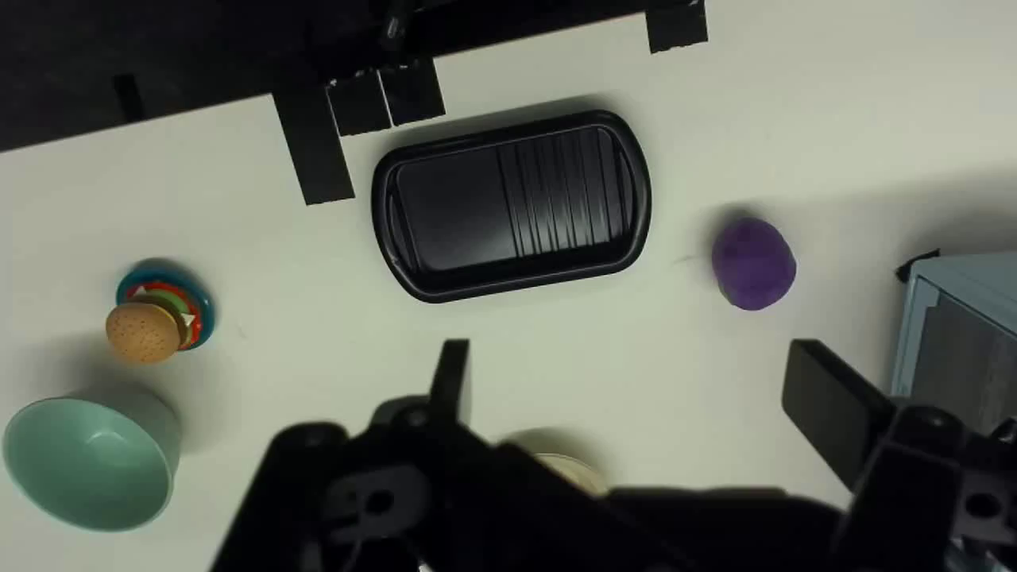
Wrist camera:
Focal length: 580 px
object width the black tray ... 157 mm
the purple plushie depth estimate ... 536 mm
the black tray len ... 266 mm
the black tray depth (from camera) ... 571 mm
